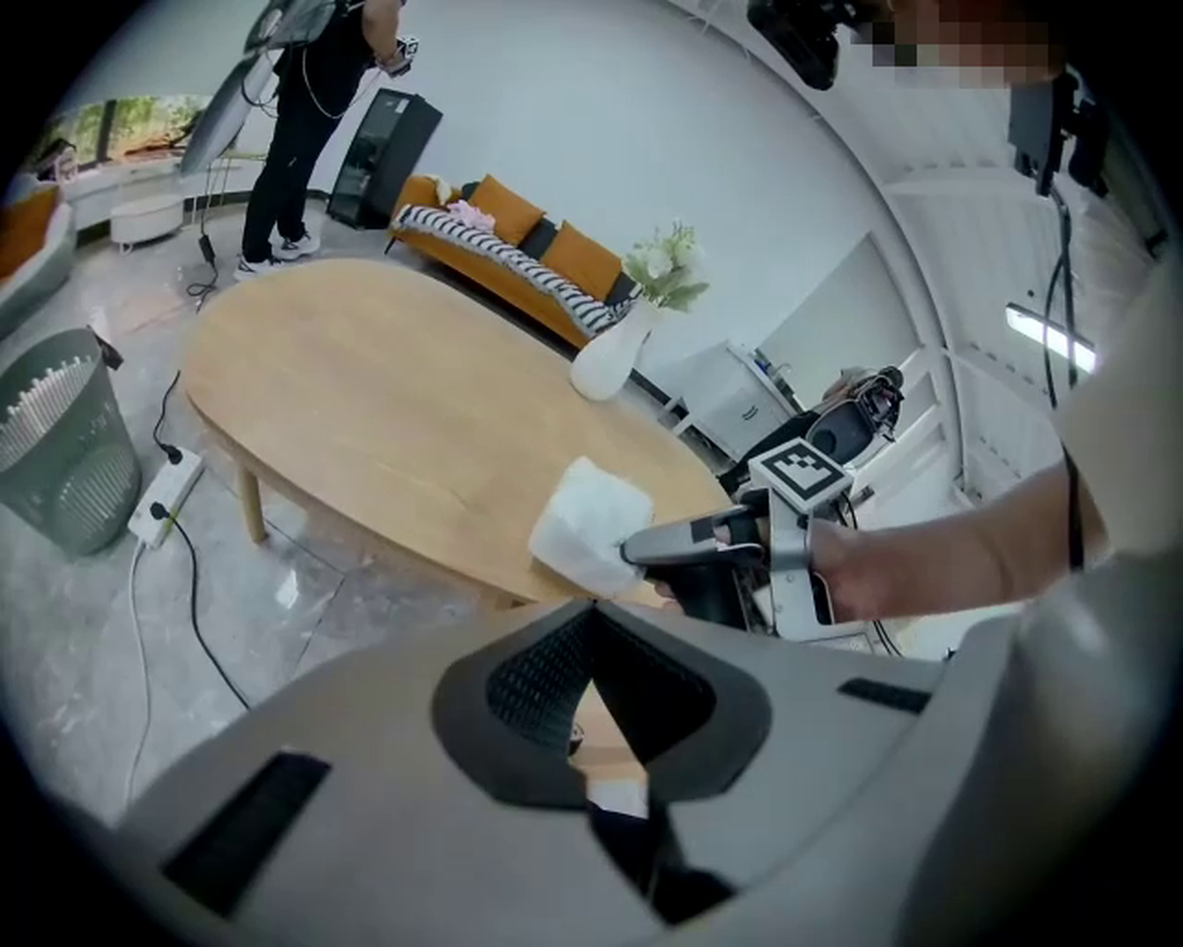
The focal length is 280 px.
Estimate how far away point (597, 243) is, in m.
1.63
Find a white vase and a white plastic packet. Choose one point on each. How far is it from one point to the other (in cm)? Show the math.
White vase: at (601, 370), depth ≈ 47.8 cm
White plastic packet: at (594, 511), depth ≈ 23.5 cm
Gap across the image ≈ 20.7 cm
Depth gap = 47.8 - 23.5 = 24.3 cm
Distance = √(gap across the image² + depth gap²) = √(20.7² + 24.3²) = 31.9 cm
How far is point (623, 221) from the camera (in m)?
1.60
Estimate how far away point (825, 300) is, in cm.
179.8
